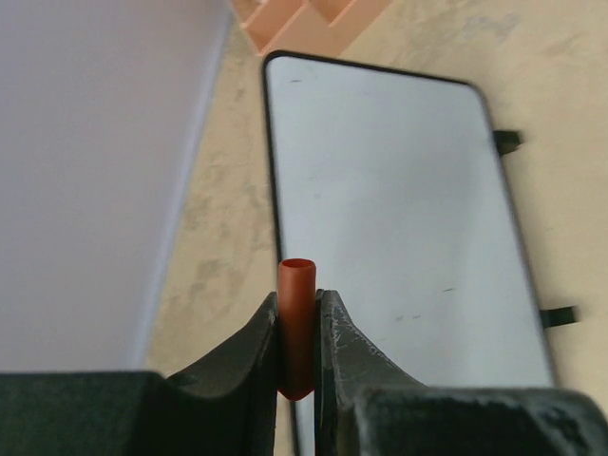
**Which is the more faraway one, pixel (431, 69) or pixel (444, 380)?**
pixel (431, 69)

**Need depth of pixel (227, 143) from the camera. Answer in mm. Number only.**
636

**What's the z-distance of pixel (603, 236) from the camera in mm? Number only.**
313

